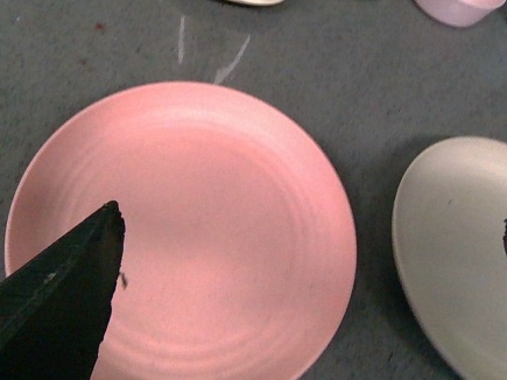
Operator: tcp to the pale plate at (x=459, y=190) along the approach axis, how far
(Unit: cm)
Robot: 24.3 cm
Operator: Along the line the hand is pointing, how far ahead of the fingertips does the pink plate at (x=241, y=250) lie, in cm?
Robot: 16.0 cm
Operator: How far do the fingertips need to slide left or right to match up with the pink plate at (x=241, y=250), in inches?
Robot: left: 1.1 in
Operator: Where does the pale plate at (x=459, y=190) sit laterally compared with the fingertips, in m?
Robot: right: 0.156 m
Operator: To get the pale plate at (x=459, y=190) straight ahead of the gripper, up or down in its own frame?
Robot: down
